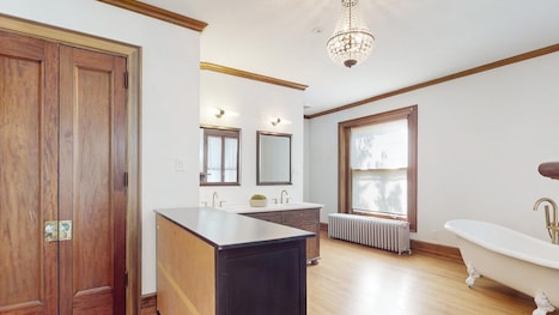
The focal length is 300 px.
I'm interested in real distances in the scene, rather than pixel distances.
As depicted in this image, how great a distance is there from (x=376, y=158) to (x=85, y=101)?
4.62m

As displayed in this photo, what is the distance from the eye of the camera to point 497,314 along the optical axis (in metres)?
2.52

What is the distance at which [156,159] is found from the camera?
249 cm

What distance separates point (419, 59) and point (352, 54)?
1.88 meters

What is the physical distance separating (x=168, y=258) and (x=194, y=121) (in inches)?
49.4

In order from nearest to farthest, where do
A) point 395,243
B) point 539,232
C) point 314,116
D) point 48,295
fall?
point 48,295 → point 539,232 → point 395,243 → point 314,116

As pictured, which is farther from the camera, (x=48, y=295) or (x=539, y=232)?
(x=539, y=232)

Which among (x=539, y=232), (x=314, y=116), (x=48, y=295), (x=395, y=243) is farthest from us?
(x=314, y=116)

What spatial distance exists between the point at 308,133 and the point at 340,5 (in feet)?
14.3

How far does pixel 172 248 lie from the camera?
1.90 m

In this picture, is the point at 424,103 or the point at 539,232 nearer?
the point at 539,232

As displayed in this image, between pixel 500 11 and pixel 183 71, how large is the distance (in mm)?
2868

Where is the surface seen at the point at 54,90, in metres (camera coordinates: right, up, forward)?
(-1.62, 0.47, 2.14)

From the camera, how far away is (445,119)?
4438mm

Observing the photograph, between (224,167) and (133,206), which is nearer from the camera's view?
(133,206)

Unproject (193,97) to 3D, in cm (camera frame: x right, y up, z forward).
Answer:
(-79, 53, 273)

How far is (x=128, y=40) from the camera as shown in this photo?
2468 millimetres

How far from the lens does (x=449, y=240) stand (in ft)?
14.0

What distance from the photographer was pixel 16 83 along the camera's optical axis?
2034 mm

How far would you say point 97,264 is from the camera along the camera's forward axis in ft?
7.20

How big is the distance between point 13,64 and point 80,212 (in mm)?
1106

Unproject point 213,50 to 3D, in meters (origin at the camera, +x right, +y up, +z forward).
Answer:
(-0.76, 1.21, 3.47)

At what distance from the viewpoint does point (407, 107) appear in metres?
4.93
